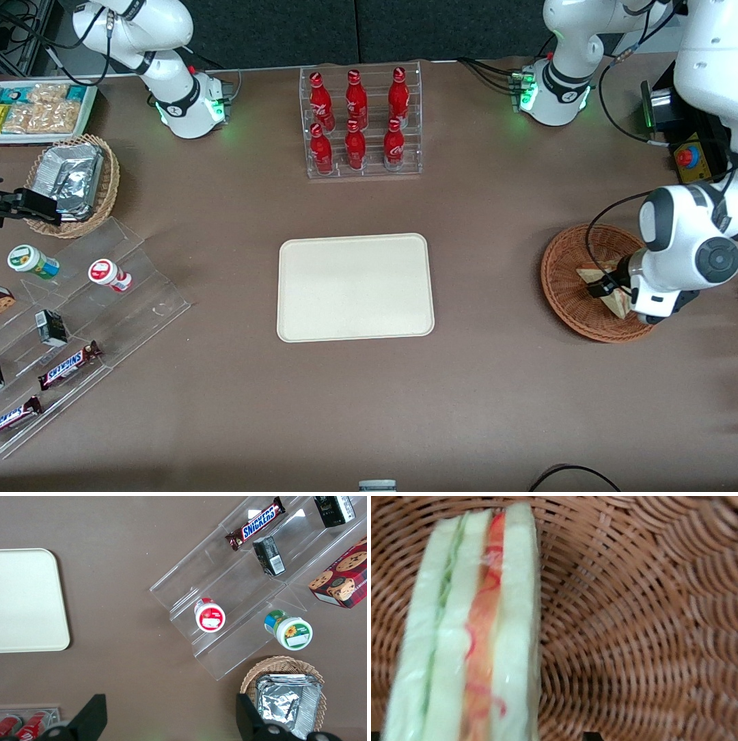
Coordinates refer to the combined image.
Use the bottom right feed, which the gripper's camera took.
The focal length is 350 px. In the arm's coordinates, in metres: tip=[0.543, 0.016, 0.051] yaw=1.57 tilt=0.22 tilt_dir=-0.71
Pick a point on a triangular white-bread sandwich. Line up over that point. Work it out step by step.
Triangular white-bread sandwich: at (467, 702)
Going straight down, the gripper lands at: (499, 693)
Error right in the picture: about 0.004 m
Error up in the picture: about 0.042 m, ignoring height (the point only appears below the landing spot because of the viewpoint)
Picture right, in the arm's axes = (cos(yaw), sin(yaw)) = (cos(1.57), sin(1.57)) = (0.001, 1.000)
Picture up, in the arm's axes = (-sin(yaw), cos(yaw)) = (-1.000, 0.001)
Move = error right * picture right + error up * picture up = 0.004 * (0.001, 1.000) + 0.042 * (-1.000, 0.001) = (-0.042, 0.004) m
Goal = tip + move = (0.543, 0.016) + (-0.042, 0.004) = (0.501, 0.020) m
Length of the move = sqrt((-0.042)^2 + 0.004^2) = 0.042 m
Lined up before the move (within 0.02 m)? 0.042 >= 0.02, so no
